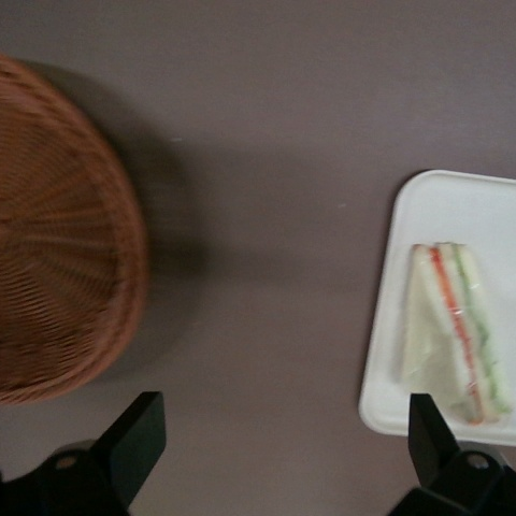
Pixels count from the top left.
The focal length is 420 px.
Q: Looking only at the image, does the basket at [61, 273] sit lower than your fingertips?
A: No.
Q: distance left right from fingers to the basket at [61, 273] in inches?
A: Left 8 in.
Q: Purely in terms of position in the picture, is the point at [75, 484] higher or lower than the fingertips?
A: Lower.
